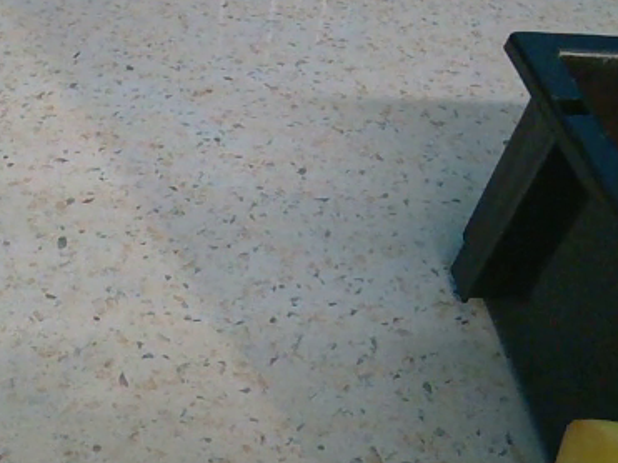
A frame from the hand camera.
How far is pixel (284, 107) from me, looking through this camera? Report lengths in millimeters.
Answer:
about 281 mm
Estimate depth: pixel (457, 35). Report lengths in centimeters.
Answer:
about 34.2 cm
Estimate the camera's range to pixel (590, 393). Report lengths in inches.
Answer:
about 6.6 in
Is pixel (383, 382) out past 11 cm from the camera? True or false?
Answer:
true
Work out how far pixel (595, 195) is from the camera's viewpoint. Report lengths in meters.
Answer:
about 0.153 m
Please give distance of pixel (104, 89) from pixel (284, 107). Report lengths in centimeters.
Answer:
about 7.8 cm
